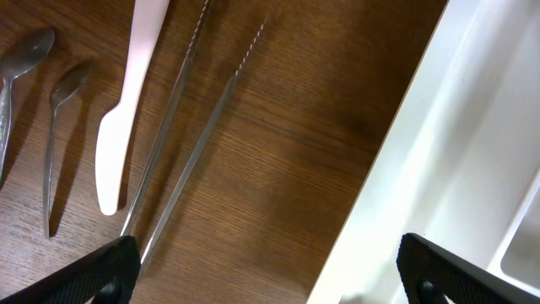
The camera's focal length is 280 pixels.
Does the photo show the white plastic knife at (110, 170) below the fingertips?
no
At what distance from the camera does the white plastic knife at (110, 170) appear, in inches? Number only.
8
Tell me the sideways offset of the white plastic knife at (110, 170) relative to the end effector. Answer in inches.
left by 5
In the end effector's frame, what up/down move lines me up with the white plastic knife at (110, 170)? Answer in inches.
down by 1
